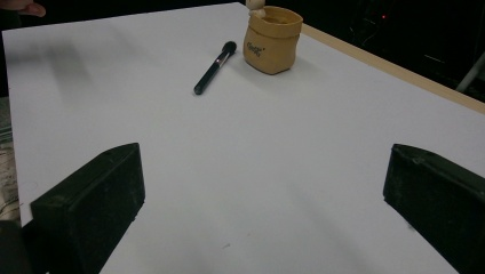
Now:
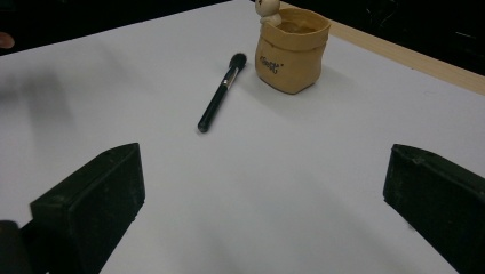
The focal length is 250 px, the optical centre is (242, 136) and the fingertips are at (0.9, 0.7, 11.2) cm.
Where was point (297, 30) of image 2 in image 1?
[278, 23]
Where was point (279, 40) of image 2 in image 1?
[262, 28]
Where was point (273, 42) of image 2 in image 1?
[258, 30]
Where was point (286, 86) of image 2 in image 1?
[267, 67]
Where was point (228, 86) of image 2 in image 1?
[220, 64]
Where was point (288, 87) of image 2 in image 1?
[268, 68]
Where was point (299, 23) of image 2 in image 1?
[279, 19]
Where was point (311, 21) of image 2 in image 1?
[289, 17]
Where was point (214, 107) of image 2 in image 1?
[208, 77]
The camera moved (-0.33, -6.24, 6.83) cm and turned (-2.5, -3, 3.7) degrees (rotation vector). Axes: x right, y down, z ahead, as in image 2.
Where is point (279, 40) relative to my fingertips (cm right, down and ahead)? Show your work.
Same point in image 1: (262, 28)
Lens distortion: small
With the camera's turn undone = (262, 28) rotated by (2.5, 3, -3.7) degrees = (268, 13)
Shift in y = 13 - 40 = -27 px
Pixels from centre = 13 - 136 = -123 px
Depth = (focal length * move down - pixels from centre * move ahead) / shift = (250 * (-6.24) - (-123) * 6.83) / (-27) = (-1560 - (-840.09)) / (-27) = -719.91 / (-27) = 26.7 cm
Right of the camera = (x - centre x) * depth / focal length = (279 - 242) * 26.7 / 250 = 4.0 cm
Down from the camera = (y - centre y) * depth / focal length = (40 - 136) * 26.7 / 250 = -10.3 cm
Offset = (right, down, depth) - fingertips = (4.0, -10.3, 26.7) - (0.9, 0.7, 11.2) = (3.1, -11.0, 15.5) cm
Between the fingers? no
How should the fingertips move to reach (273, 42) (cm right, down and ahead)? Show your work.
Same point in image 1: (258, 30)
Lens distortion: small
With the camera's turn undone = (258, 30) rotated by (2.5, 3, -3.7) degrees = (264, 15)
Shift in y = 15 - 42 = -27 px
Pixels from centre = 15 - 136 = -121 px
Depth = (focal length * move down - pixels from centre * move ahead) / shift = (250 * (-6.24) - (-121) * 6.83) / (-27) = (-1560 - (-826.43)) / (-27) = -733.57 / (-27) = 27.2 cm
Right of the camera = (x - centre x) * depth / focal length = (273 - 242) * 27.2 / 250 = 3.4 cm
Down from the camera = (y - centre y) * depth / focal length = (42 - 136) * 27.2 / 250 = -10.2 cm
Offset = (right, down, depth) - fingertips = (3.4, -10.2, 27.2) - (0.9, 0.7, 11.2) = (2.5, -10.9, 16.0) cm
Between the fingers? no
